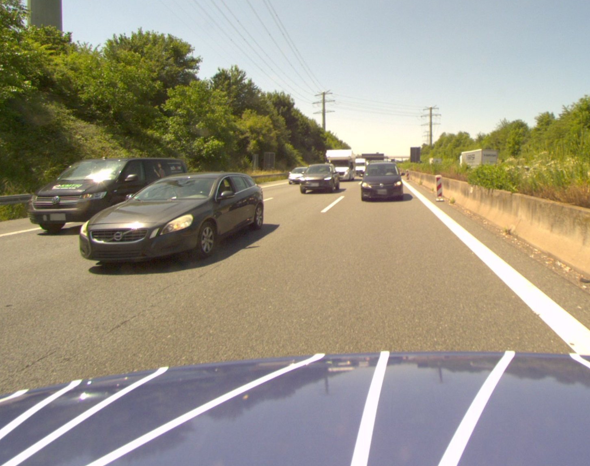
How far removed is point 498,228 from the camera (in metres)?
7.55

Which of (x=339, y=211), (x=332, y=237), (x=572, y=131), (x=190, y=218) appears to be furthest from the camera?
(x=572, y=131)

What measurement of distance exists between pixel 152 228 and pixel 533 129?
76.4m

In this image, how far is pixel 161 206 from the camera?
28.3 feet

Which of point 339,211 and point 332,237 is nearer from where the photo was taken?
point 332,237

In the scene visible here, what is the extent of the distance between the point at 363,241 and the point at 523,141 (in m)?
72.8

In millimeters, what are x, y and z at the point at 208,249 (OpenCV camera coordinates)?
(-1362, 239, 7065)

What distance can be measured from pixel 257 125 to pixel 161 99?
1444cm

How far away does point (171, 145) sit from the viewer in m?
36.8

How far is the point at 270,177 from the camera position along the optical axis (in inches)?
1706

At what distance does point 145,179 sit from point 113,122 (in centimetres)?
2261

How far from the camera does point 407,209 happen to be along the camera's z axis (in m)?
12.8

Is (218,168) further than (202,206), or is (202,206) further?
(218,168)

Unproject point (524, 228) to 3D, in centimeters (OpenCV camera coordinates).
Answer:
(437, -1, 635)

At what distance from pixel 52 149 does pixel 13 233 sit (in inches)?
506

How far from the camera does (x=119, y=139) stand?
1157 inches

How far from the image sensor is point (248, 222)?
8745mm

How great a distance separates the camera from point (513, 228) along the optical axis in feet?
22.4

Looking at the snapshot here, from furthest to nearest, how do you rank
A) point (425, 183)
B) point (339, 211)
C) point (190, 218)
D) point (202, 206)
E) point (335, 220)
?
point (425, 183), point (339, 211), point (335, 220), point (202, 206), point (190, 218)

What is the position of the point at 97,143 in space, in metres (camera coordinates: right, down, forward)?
(-12.22, -6.03, 27.09)

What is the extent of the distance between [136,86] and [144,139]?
4.47m

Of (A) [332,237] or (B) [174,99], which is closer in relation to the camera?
(A) [332,237]

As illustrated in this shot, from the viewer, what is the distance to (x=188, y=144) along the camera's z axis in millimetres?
36135
